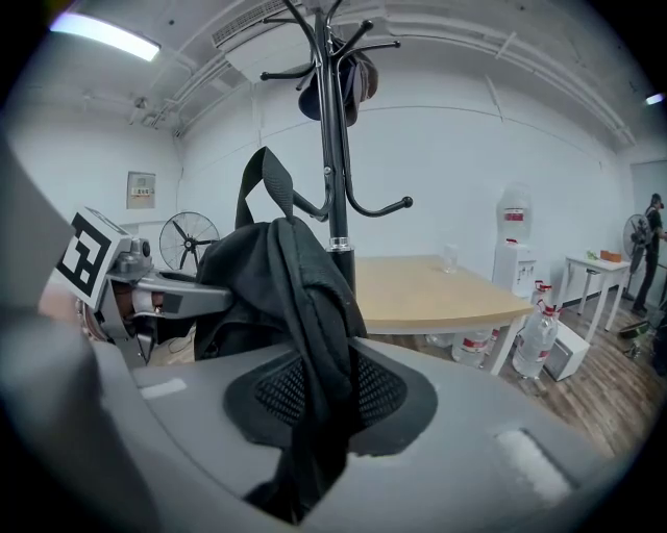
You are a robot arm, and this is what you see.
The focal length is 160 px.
Input: Need the farther of pixel (437, 224) and pixel (304, 315) from the camera.
Output: Pixel (437, 224)
Input: Find the depth of pixel (273, 136).
Output: 135.5 cm
Input: Between pixel (437, 224) and pixel (273, 136), how far is it?
Output: 181.7 cm
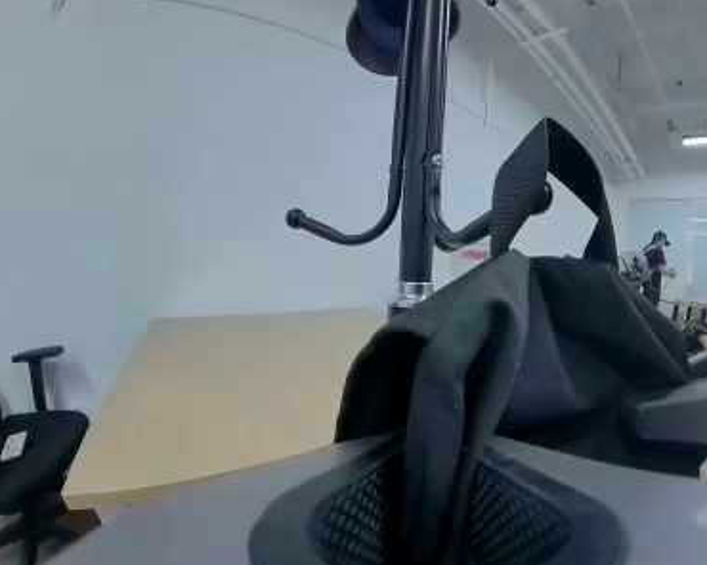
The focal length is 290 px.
Input: Need the farther of pixel (469, 163) and pixel (186, 125) from the camera.
Output: Pixel (469, 163)
Input: Find the depth of pixel (658, 98).
Output: 196.7 cm
Input: Between pixel (186, 125) and pixel (658, 98), how far is it?
Output: 474.6 cm
